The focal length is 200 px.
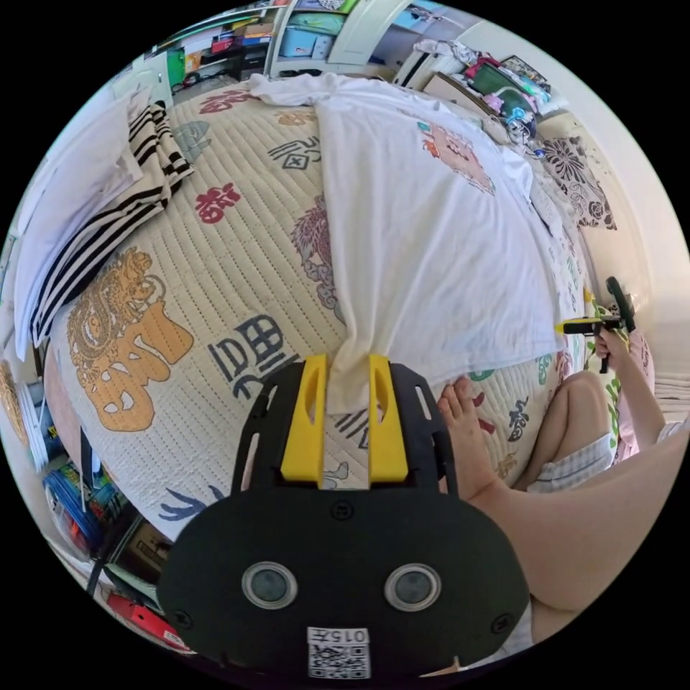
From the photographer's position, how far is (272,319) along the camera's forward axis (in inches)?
7.28

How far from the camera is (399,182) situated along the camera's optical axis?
0.222 meters

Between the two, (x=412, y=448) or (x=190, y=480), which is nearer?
(x=412, y=448)

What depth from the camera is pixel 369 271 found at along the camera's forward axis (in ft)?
0.669

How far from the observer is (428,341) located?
235 millimetres

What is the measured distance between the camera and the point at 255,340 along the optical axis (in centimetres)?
18.0

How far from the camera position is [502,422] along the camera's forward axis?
0.953 ft

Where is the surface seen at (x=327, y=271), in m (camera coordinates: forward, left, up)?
(0.194, 0.020, 0.080)

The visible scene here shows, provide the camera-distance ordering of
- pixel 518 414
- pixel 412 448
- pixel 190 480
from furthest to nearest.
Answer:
pixel 518 414 > pixel 190 480 > pixel 412 448

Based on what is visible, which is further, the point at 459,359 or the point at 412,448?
the point at 459,359

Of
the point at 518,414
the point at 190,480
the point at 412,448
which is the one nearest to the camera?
the point at 412,448

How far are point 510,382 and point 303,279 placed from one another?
37.5 cm

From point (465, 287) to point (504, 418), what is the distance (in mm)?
250

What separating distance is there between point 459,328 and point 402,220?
160 mm

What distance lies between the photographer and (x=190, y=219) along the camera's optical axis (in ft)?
0.512

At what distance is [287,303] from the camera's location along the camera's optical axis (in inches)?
7.39

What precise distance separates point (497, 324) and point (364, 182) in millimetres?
284

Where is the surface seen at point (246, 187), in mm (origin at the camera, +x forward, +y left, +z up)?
(168, 116, 187)

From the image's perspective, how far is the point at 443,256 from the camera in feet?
0.777

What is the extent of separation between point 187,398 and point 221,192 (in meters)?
0.230

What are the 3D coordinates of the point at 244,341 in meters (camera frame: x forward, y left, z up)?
(0.177, 0.098, 0.009)

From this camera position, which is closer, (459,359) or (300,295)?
(300,295)

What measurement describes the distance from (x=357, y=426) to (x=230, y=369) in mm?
142
